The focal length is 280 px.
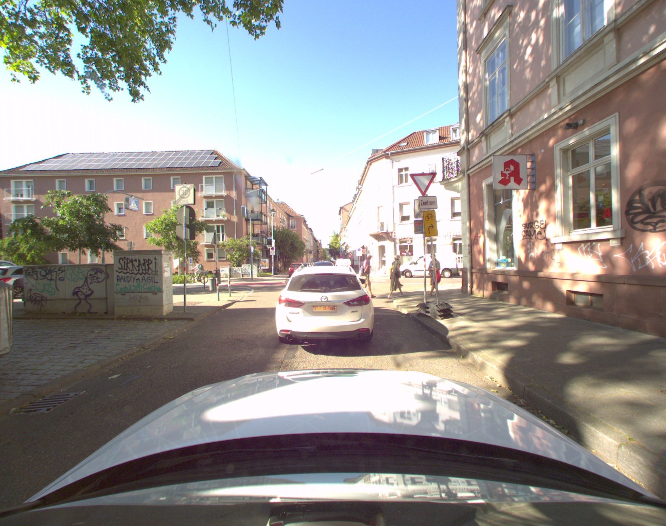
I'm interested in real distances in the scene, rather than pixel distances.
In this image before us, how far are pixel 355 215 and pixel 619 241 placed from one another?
48484mm

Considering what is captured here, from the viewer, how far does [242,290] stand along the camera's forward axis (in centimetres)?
1493

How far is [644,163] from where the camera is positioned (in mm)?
4431

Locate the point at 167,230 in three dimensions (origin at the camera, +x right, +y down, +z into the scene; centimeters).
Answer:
(-1363, -260, 2304)

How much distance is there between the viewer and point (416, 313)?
24.9ft

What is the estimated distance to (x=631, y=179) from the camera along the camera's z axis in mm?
4622

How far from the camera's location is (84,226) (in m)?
13.0

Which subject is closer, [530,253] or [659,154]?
[659,154]

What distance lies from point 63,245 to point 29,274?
260 inches

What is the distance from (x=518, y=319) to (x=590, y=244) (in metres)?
1.90

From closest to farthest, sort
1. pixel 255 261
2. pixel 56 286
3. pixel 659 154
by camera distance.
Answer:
pixel 659 154, pixel 56 286, pixel 255 261

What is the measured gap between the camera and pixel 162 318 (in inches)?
303

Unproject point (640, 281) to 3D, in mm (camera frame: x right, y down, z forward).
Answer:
(4837, 278, 4466)

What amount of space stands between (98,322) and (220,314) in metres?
3.03

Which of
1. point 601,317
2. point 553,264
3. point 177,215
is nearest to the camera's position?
point 601,317

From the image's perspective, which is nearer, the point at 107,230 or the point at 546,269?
the point at 546,269

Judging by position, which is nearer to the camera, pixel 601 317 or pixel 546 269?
pixel 601 317

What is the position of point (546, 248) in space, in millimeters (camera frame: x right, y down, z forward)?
(4890, -326, 6481)

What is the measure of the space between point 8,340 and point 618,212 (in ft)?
32.4

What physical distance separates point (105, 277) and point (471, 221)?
11700 mm

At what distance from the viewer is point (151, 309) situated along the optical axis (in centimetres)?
803

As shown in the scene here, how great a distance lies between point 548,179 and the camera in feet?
20.9

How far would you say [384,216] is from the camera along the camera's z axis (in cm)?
2910
